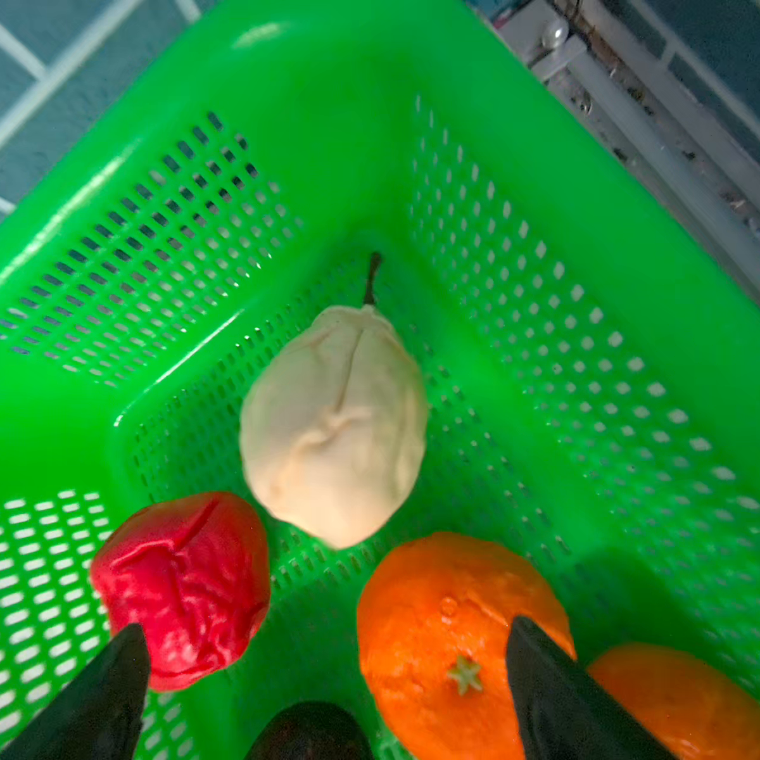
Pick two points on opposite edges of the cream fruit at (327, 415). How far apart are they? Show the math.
True span ~ 6.6 cm
Edge pixels: (271, 359), (408, 496)
Apparent span = sqrt((408 - 271)**2 + (496 - 359)**2) = 194 px
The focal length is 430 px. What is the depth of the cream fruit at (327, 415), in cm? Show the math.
Depth = focal length * true span / apparent span = 430 * 6.6 / 194 = 14.6 cm
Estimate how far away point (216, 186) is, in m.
0.170
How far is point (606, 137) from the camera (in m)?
0.222
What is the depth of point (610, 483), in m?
0.150
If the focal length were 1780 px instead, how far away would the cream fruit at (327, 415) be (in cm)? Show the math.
Depth = focal length * true span / apparent span = 1780 * 6.6 / 194 = 60.6 cm
